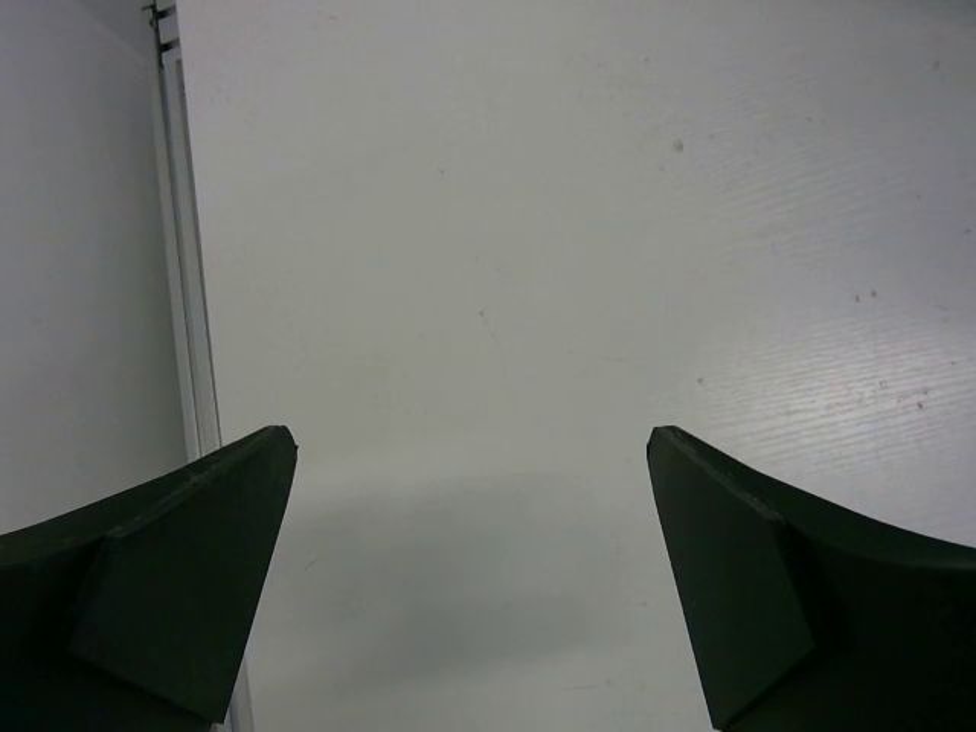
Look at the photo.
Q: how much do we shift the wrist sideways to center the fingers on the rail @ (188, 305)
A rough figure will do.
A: 205 mm to the left
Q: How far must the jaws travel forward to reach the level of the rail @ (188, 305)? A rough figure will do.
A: 215 mm
